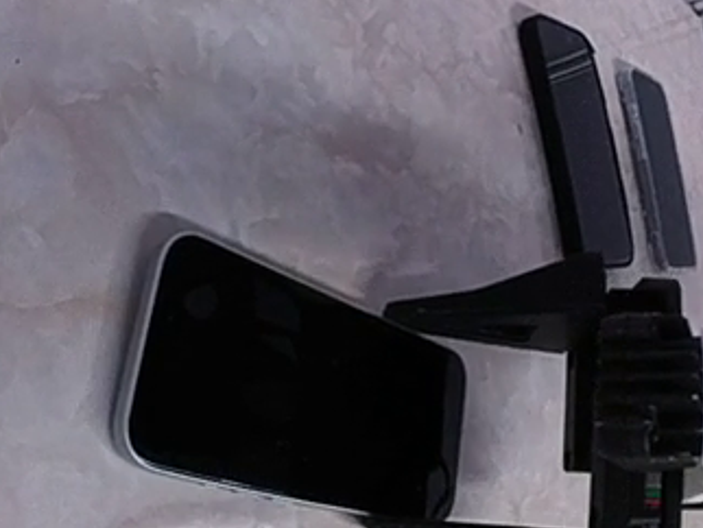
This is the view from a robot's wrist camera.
[request] I need the actual distance from the spot at pixel 487,90 to the spot at pixel 14,400, not the on-screen one. Measure in centimeters. Tell me briefly.
[reply] The spot at pixel 487,90 and the spot at pixel 14,400 are 28.3 cm apart.
[request] whether the spot at pixel 597,129 is farther from the viewer than the spot at pixel 123,44
[reply] yes
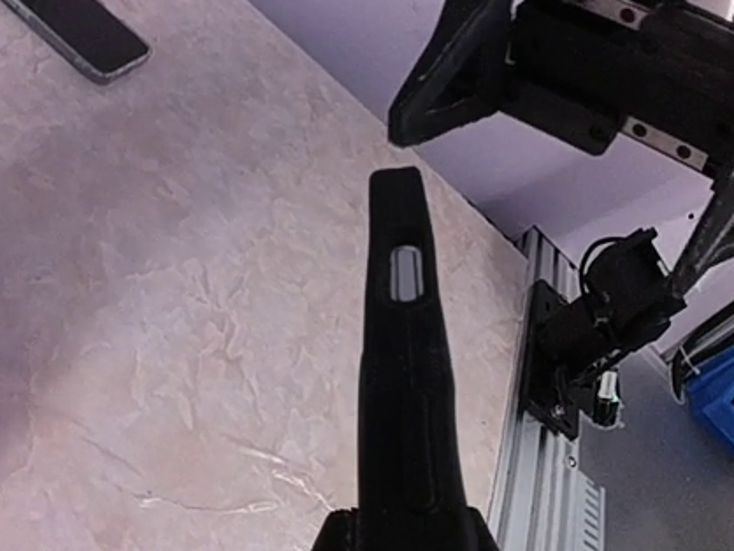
[request] I need the actual distance from the spot at pixel 25,174 to the spot at pixel 497,500, not the on-screen one. Measure in centimeters. Tell me briefly.
[reply] The spot at pixel 25,174 and the spot at pixel 497,500 are 37.8 cm apart.
[request] whether the spot at pixel 25,174 is farther from the viewer than the spot at pixel 497,500
[reply] no
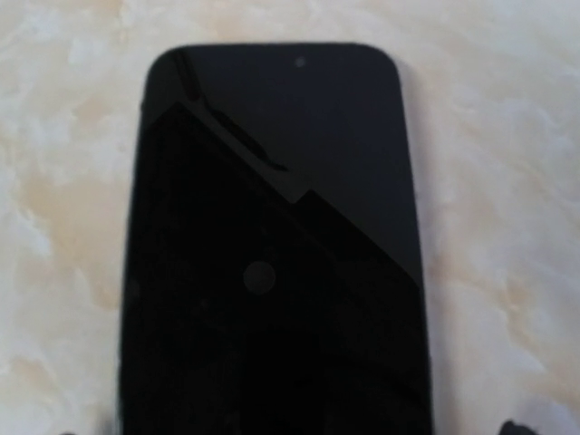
[request] I need the actual distance from the spot at pixel 506,64 to the spot at pixel 352,132, not the on-screen one. Measure in centimeters. Tell me briefly.
[reply] The spot at pixel 506,64 and the spot at pixel 352,132 are 6.5 cm apart.
[request] whether the spot at pixel 506,64 is farther from the viewer than the spot at pixel 48,328
[reply] yes
